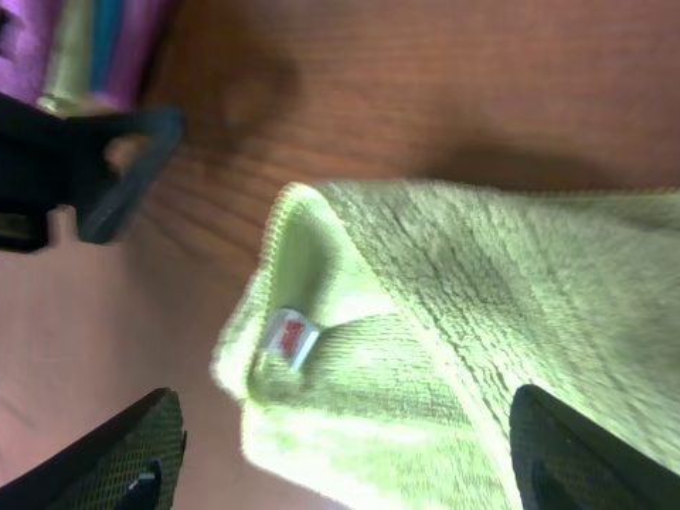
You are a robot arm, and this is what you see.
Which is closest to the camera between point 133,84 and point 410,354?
Point 410,354
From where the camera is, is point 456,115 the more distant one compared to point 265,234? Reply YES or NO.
NO
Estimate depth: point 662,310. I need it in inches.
5.1 inches
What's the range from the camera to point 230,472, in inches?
9.5 inches
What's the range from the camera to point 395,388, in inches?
7.1 inches
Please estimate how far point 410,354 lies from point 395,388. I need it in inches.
0.6 inches
